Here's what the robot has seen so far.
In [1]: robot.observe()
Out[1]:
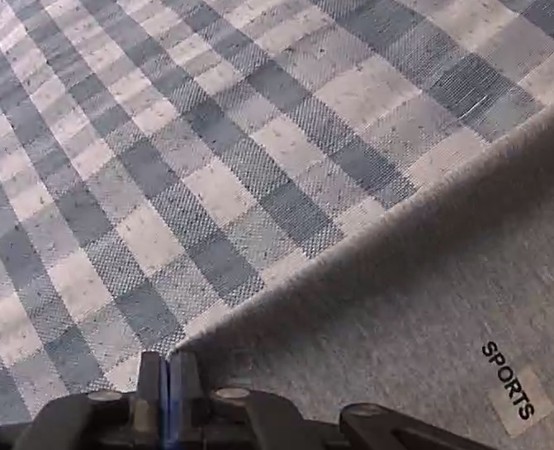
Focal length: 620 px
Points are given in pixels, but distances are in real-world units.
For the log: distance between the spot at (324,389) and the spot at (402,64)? ~11.2 cm
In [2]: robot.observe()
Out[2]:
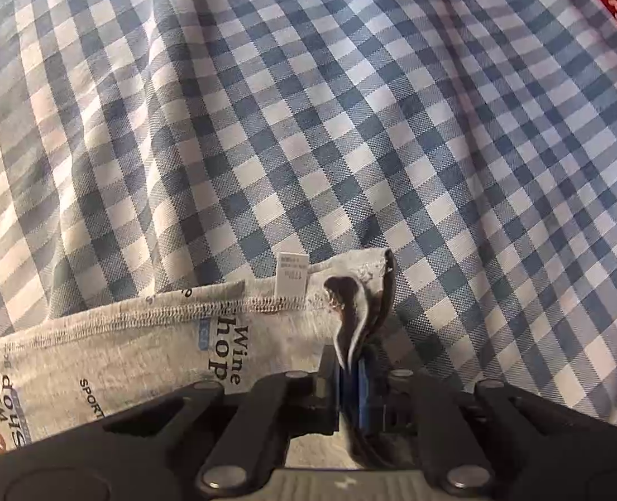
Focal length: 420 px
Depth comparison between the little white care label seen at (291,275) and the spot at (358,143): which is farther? The spot at (358,143)
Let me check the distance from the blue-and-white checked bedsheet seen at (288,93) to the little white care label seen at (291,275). ~11.4 cm
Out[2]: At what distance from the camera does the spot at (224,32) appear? ~24.4 cm
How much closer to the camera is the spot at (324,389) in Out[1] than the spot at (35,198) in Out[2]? 5.5 cm
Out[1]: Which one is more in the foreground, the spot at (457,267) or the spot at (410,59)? The spot at (457,267)
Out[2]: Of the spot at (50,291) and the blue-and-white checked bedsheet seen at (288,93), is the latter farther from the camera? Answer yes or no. Yes
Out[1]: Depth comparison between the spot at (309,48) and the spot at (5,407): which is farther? The spot at (309,48)
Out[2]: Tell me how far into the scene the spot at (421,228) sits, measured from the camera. ~22.9 cm
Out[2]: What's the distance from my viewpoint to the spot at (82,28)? ~23.5 cm
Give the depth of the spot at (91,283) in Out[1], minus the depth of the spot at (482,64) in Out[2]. -7.9 cm
